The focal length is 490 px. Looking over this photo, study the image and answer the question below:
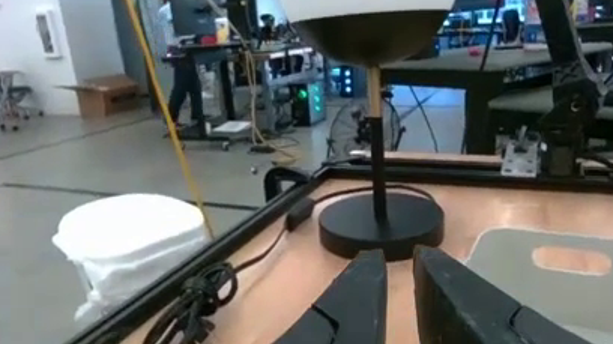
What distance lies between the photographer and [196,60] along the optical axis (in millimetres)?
4202

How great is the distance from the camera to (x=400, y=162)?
2.698ft

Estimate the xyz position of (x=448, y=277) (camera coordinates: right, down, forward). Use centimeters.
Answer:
(2.5, 1.9, 8.5)

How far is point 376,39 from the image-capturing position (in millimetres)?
488

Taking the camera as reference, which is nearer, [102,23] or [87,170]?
[87,170]

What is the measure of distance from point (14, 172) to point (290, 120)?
7.657 ft

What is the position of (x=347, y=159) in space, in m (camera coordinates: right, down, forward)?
(0.074, -0.021, 0.849)

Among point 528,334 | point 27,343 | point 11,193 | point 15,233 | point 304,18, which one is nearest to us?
point 528,334

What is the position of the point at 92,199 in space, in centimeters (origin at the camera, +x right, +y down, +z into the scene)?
(-135.4, 17.3, 322.8)

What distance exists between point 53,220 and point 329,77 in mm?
2932

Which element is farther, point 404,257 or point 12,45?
point 12,45

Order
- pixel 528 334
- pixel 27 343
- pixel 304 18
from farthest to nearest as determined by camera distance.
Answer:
pixel 27 343 → pixel 304 18 → pixel 528 334

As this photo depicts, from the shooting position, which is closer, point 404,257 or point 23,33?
point 404,257

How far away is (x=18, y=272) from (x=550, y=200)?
7.891 ft

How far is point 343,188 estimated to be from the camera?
2.478 ft

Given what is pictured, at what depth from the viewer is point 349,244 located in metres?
0.54

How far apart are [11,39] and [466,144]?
18.827ft

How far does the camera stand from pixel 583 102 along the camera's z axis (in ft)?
2.06

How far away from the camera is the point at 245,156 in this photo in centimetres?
388.3

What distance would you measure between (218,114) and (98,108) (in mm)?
1496

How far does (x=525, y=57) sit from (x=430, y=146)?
1965mm

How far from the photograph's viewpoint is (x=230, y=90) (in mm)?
4531

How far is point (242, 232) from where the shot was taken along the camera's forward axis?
0.60m
